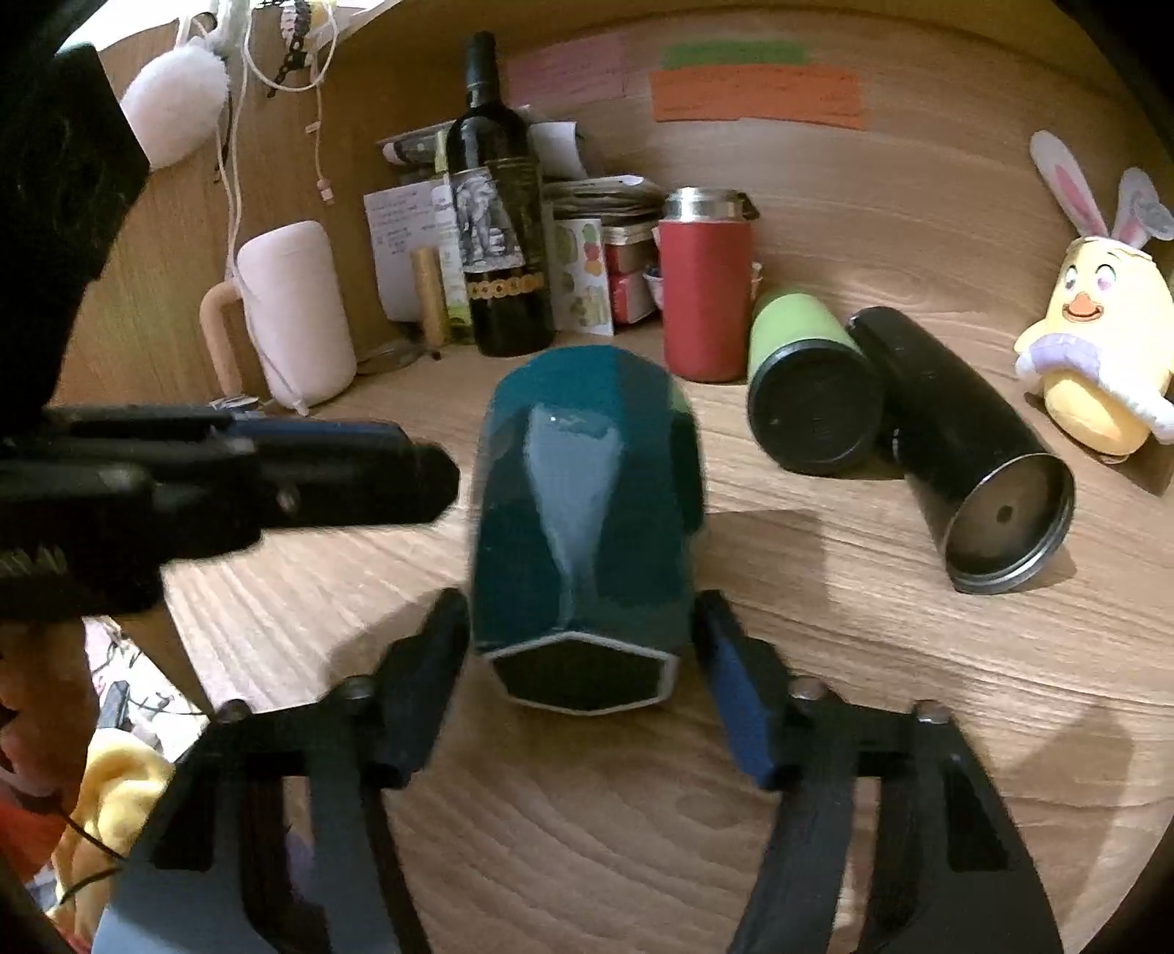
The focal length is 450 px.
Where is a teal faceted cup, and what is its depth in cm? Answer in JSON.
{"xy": [584, 529], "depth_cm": 9.4}
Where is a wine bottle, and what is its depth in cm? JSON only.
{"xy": [500, 221], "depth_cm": 30.3}
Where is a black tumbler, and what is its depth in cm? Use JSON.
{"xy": [962, 456], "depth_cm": 11.4}
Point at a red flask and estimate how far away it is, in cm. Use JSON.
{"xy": [705, 287], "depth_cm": 25.2}
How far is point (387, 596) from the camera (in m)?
0.157
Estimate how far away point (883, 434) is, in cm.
17.7
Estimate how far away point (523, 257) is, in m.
0.326
